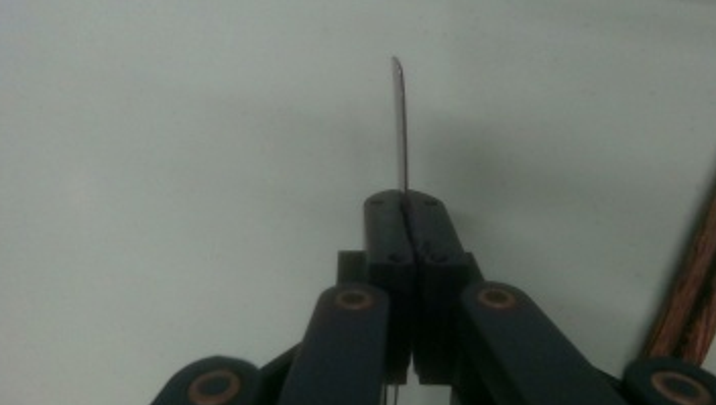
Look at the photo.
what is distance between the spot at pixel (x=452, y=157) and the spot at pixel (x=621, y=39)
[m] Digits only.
0.048
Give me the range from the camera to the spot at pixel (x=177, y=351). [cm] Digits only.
16.1
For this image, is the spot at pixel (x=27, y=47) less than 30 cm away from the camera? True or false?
true
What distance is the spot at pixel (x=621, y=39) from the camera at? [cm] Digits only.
10.2
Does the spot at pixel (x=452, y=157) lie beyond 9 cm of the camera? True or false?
true
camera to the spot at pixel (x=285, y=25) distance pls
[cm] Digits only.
12.9
